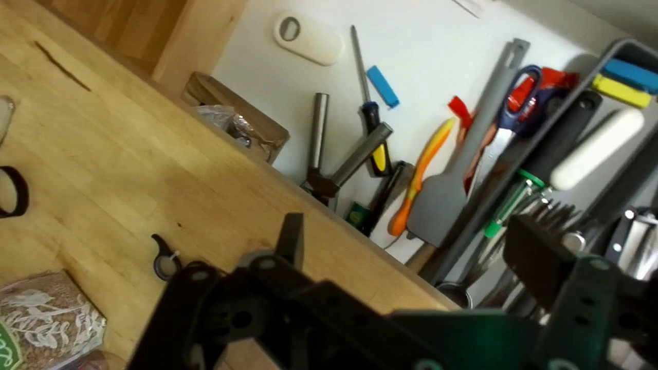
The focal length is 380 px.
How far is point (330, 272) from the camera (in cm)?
33.0
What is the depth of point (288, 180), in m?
0.35
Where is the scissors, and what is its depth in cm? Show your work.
Position in the image: (508, 130)
Opposite edges: (472, 192), (536, 65)
Span in the image = sqrt((536 - 472)**2 + (192 - 65)**2) = 142 px
Actual span ~ 16.0 cm
Depth = focal length * actual span / span in the image = 380 * 16.0 / 142 = 42.8 cm
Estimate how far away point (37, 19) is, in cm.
38.0
